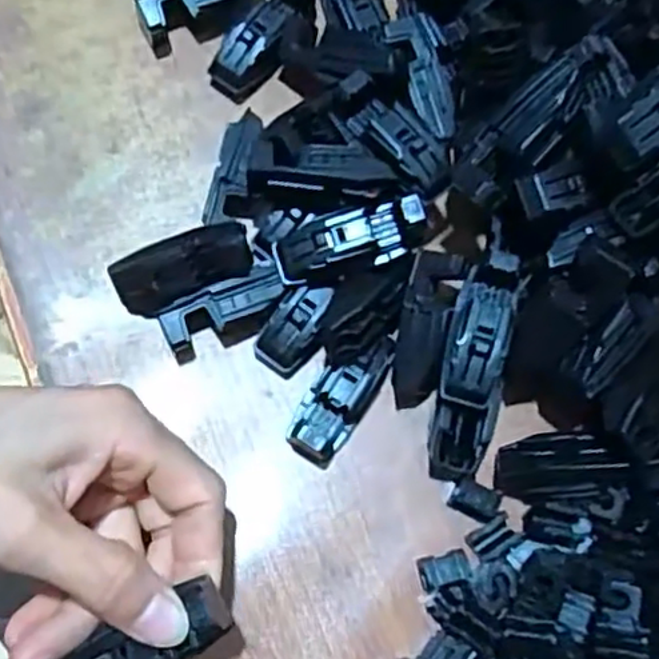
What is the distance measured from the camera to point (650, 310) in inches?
11.16

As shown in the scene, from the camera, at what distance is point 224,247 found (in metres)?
0.282

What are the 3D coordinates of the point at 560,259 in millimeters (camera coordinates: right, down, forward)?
(77, -23, 273)

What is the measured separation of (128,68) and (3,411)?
173mm

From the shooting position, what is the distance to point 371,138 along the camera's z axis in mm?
292

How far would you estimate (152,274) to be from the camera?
284 mm

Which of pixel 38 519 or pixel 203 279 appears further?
pixel 203 279

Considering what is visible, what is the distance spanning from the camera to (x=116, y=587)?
0.663 feet

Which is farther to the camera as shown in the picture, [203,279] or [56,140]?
[56,140]

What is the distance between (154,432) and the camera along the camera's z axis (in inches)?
8.94

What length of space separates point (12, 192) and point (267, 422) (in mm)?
135

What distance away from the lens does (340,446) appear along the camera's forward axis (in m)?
0.290

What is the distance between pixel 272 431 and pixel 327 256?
0.068 m

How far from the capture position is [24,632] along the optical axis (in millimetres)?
223

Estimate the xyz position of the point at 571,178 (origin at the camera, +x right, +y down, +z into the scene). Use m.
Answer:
(0.080, -0.050, 0.273)

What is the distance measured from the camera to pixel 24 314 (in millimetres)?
295

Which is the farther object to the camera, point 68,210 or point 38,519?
point 68,210

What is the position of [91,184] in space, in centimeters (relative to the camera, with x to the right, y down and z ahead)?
(-9.5, -5.7, 30.9)

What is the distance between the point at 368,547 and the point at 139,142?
0.599 feet

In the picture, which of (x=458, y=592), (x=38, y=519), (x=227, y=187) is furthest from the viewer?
(x=227, y=187)

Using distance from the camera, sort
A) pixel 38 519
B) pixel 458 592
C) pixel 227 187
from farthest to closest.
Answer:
pixel 227 187
pixel 458 592
pixel 38 519

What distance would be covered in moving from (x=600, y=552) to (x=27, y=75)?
0.285 m

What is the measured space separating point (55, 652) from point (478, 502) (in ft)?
0.496
